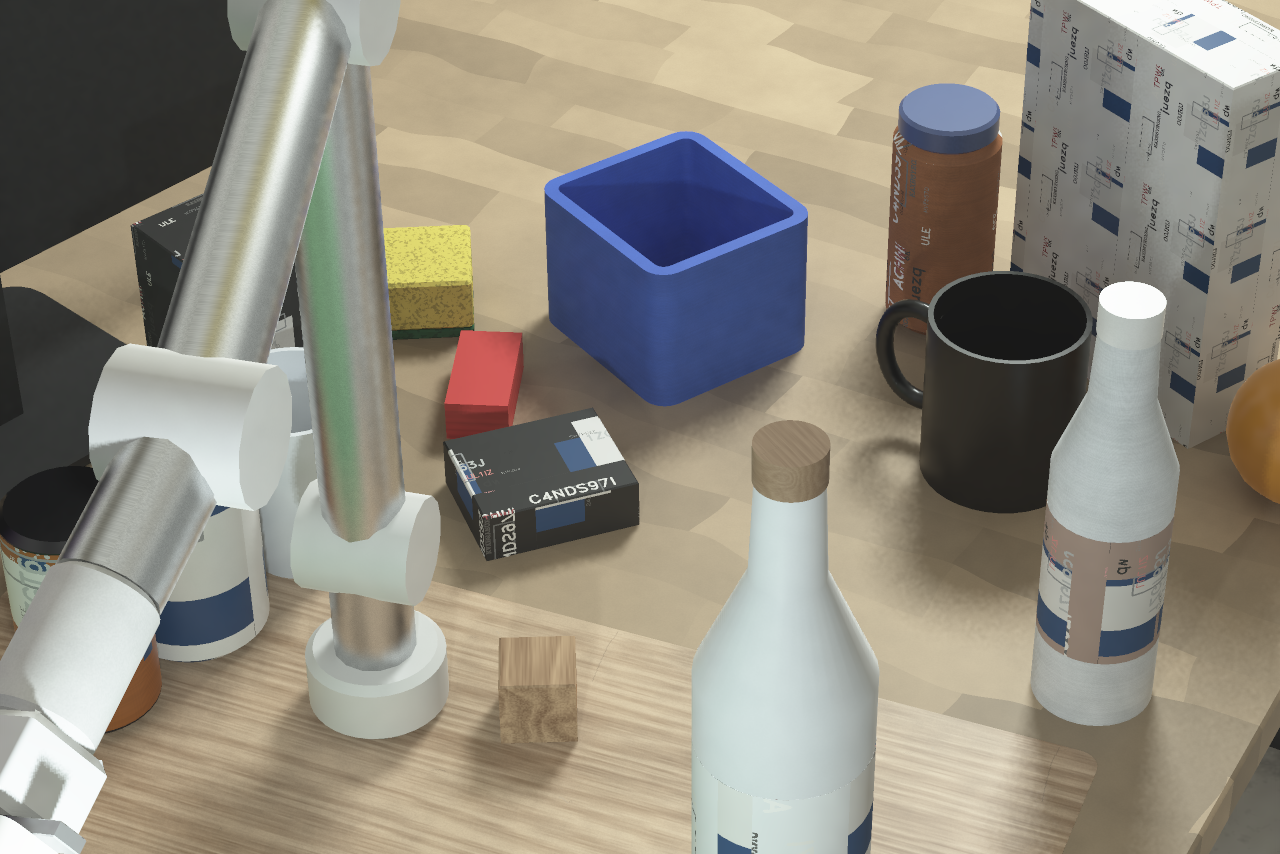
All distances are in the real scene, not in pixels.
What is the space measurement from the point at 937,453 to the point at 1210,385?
15.7 cm

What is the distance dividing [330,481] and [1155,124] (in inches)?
19.14

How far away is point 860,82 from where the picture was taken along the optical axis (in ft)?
6.35

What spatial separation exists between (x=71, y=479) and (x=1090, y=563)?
0.48 metres

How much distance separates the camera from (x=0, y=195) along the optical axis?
159.0 cm

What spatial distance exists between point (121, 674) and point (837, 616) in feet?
0.98

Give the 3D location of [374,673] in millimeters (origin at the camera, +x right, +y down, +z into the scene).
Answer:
(-128, 119, 1416)

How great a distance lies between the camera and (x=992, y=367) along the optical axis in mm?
1512

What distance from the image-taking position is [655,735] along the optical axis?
1.43 metres

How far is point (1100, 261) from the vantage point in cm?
161.4

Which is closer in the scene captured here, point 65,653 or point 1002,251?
point 65,653

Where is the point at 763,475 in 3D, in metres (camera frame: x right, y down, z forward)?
(0.047, 0.018, 1.115)

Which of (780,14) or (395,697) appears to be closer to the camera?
(395,697)

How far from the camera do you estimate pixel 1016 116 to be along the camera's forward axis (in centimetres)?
189.7

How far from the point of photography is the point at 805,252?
1.65m

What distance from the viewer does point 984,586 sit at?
1518mm

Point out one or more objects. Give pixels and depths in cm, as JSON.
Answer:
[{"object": "cube", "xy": [537, 689], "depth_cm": 140.5}, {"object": "block", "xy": [484, 382], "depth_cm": 162.7}]

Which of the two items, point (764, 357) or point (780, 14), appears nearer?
point (764, 357)
